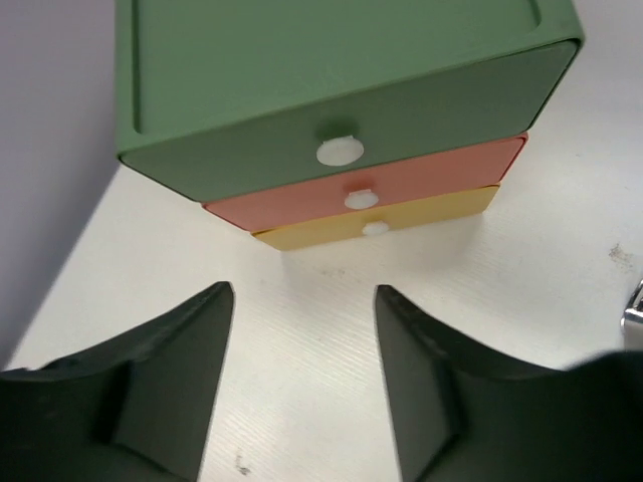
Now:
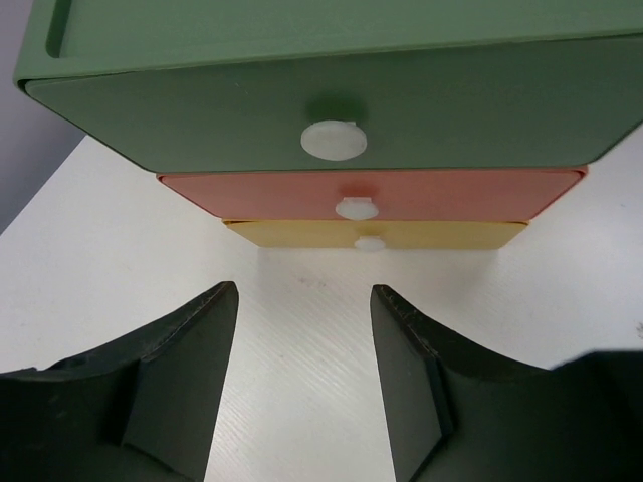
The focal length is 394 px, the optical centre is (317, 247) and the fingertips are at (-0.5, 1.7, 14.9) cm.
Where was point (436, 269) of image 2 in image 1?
[434, 240]
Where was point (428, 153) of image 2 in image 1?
[409, 146]
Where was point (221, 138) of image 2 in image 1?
[255, 166]
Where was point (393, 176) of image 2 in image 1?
[385, 168]
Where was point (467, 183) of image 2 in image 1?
[443, 162]
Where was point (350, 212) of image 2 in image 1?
[357, 203]
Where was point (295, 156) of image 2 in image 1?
[310, 168]
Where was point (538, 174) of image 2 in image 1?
[492, 145]
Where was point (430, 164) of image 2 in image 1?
[412, 154]
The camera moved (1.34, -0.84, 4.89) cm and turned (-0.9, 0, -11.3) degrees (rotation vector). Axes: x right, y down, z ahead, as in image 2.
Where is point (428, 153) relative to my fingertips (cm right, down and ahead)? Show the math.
Same point in image 1: (409, 146)
Lens distortion: small
With the camera's turn undone = (409, 146) rotated by (0.9, 0, 11.3) degrees = (428, 160)
Parallax in y = 160 - 153 = 7 px, too small to triangulate
Depth by eye ≈ 14.4 cm
Right of the camera = (x - centre x) * depth / focal length = (428 - 317) * 14.4 / 394 = 4.1 cm
Down from the camera = (y - centre y) * depth / focal length = (153 - 247) * 14.4 / 394 = -3.4 cm
From the fingertips = (right, down, depth) - fingertips = (4.1, -3.4, 14.4) - (-0.5, 1.7, 14.9) = (4.6, -5.1, -0.5) cm
Between the fingers? no
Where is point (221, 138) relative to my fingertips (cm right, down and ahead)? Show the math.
Same point in image 1: (255, 166)
Lens distortion: small
With the camera's turn undone = (255, 166) rotated by (0.9, 0, 11.3) degrees = (273, 149)
Parallax in x = 273 - 221 = 52 px
Pixels from centre = 273 - 317 = -44 px
Depth = (focal length * move right - pixels from centre * move ahead) / parallax = (394 * 1.34 - (-44) * 4.89) / 52 = (527.96 - (-215.16)) / 52 = 743.12 / 52 = 14.3 cm
Right of the camera = (x - centre x) * depth / focal length = (221 - 317) * 14.3 / 394 = -3.5 cm
Down from the camera = (y - centre y) * depth / focal length = (138 - 247) * 14.3 / 394 = -4.0 cm
From the fingertips = (right, down, depth) - fingertips = (-3.5, -4.0, 14.3) - (-0.5, 1.7, 14.9) = (-3.0, -5.7, -0.6) cm
Between the fingers? no
